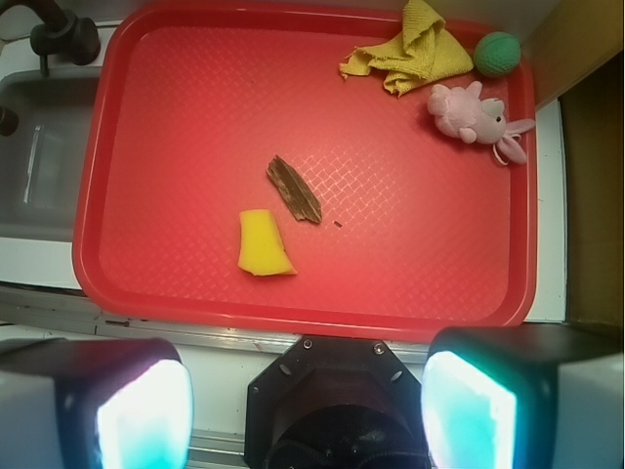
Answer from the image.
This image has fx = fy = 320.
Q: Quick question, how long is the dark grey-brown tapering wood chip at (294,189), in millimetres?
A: It's 67 millimetres long.
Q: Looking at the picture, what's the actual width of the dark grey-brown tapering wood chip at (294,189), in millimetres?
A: My estimate is 24 millimetres.
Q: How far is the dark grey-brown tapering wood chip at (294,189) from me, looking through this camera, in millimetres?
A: 274 millimetres from the camera.
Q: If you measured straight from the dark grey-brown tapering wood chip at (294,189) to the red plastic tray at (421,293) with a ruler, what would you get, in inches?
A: About 5.6 inches.
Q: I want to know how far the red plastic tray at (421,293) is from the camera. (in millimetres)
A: That's 280 millimetres.
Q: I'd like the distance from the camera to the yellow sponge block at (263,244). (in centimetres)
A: It's 25.7 centimetres away.
